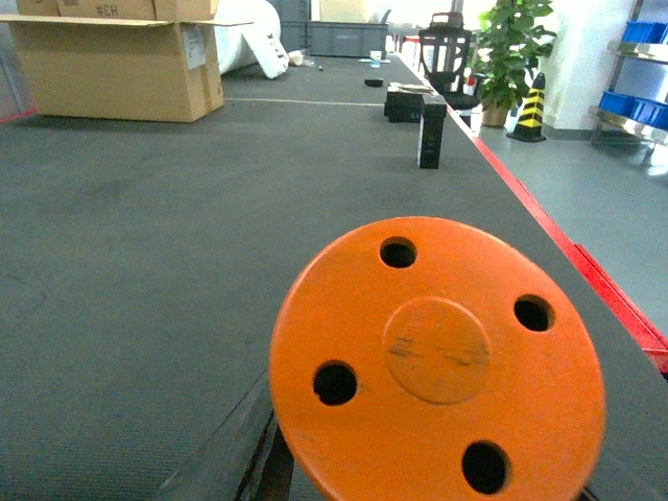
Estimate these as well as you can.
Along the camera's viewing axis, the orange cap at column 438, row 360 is 2.8 in out.
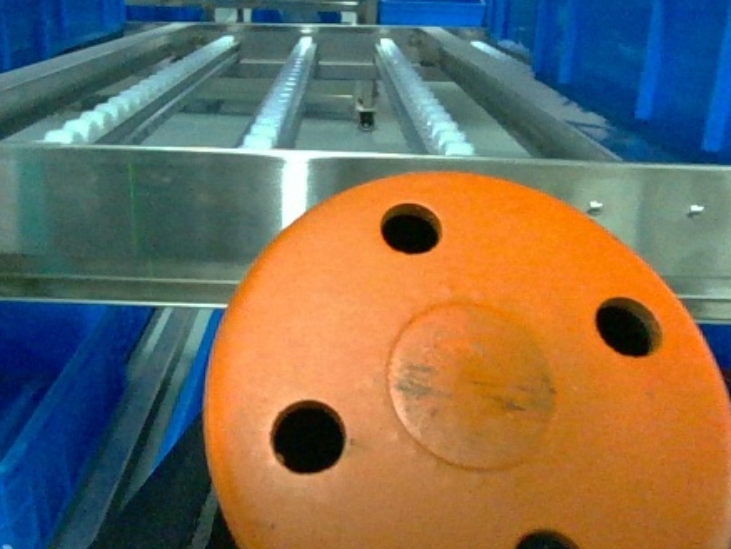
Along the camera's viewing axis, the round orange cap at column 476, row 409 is 2.7 in out.
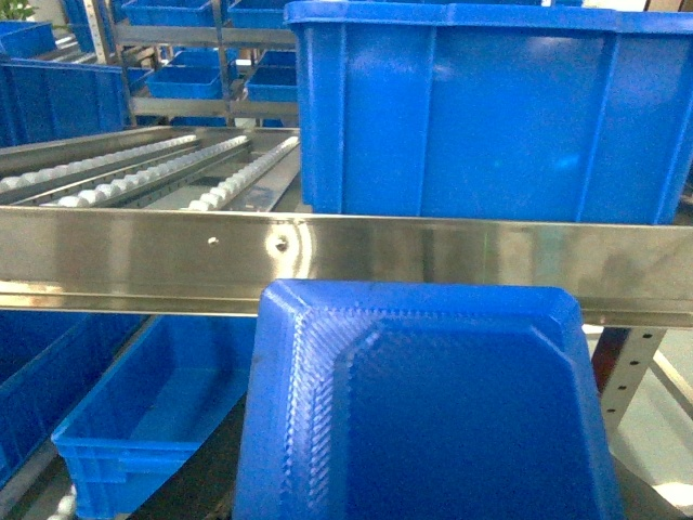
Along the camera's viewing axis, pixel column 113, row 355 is 42.4 in out.
